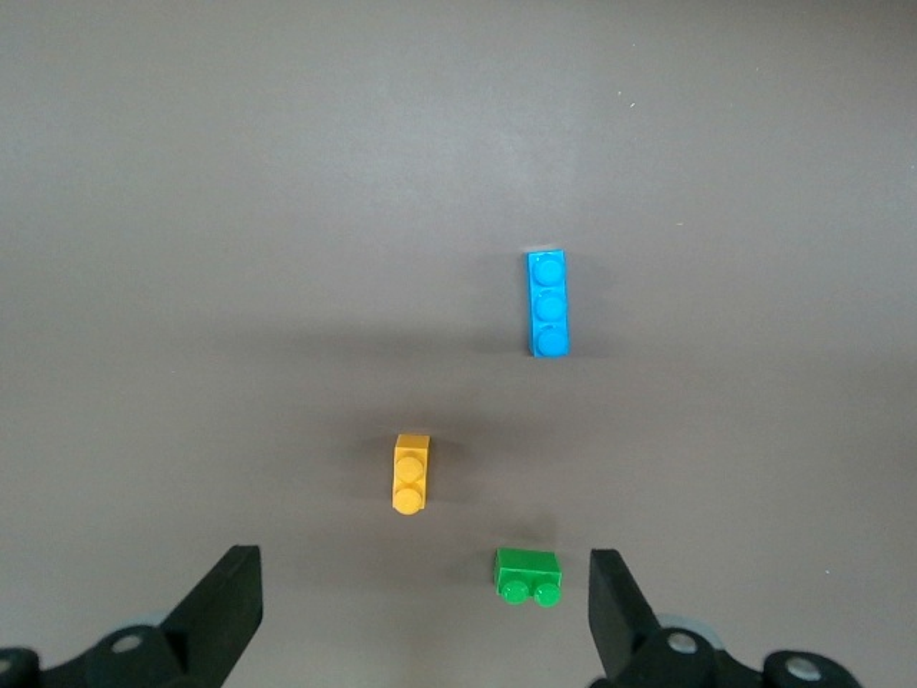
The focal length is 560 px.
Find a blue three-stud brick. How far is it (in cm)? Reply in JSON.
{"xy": [546, 304], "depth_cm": 48.0}
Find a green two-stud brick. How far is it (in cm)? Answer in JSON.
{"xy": [527, 576], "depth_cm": 55.0}
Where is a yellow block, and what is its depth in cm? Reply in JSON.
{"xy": [410, 473], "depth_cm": 51.1}
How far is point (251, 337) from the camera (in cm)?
53.5
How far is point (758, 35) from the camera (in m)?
0.49
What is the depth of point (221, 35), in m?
0.48
